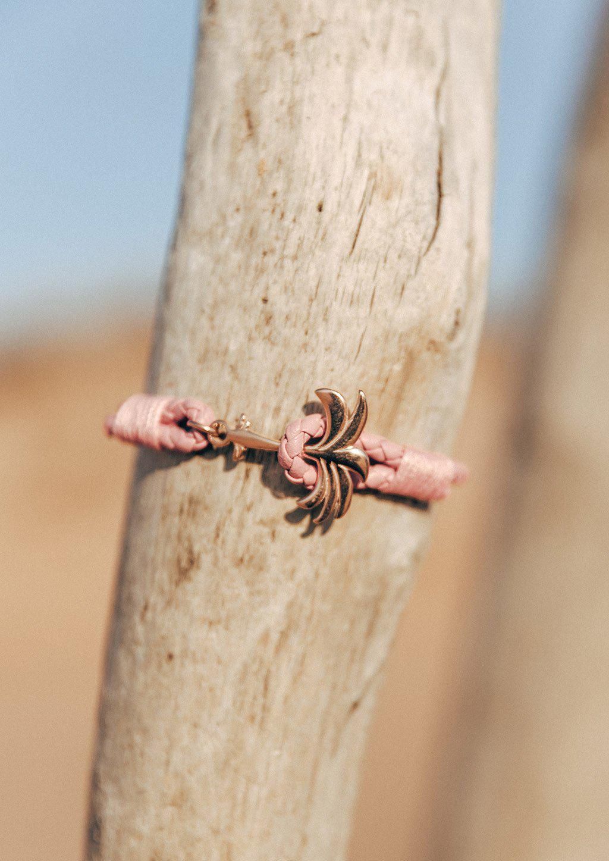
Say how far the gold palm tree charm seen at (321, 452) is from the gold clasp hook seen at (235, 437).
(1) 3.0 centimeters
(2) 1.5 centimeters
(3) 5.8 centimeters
(2)
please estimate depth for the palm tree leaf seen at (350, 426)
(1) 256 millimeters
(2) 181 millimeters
(2)
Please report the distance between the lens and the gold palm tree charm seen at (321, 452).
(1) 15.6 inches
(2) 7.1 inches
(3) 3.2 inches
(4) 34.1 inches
(2)
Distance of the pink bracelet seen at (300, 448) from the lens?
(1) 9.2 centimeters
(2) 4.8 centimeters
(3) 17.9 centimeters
(3)
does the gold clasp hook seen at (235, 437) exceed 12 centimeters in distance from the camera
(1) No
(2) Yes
(2)
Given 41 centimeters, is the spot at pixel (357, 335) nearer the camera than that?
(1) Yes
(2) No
(1)
